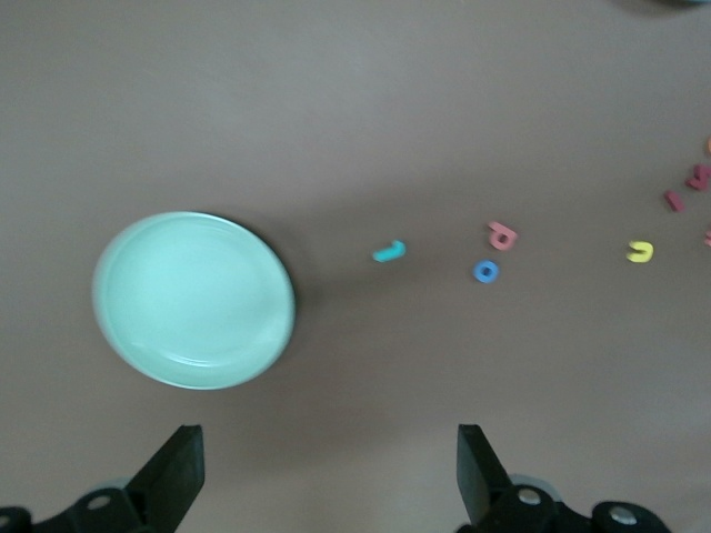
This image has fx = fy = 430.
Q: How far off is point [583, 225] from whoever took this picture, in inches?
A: 19.0 in.
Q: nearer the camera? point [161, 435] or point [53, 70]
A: Point [53, 70].
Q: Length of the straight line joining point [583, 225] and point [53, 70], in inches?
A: 22.0 in.
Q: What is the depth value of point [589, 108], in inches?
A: 17.5 in.
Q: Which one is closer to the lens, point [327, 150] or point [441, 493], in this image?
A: Point [327, 150].
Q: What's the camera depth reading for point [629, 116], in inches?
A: 17.7 in.
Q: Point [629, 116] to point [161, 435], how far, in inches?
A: 25.3 in.
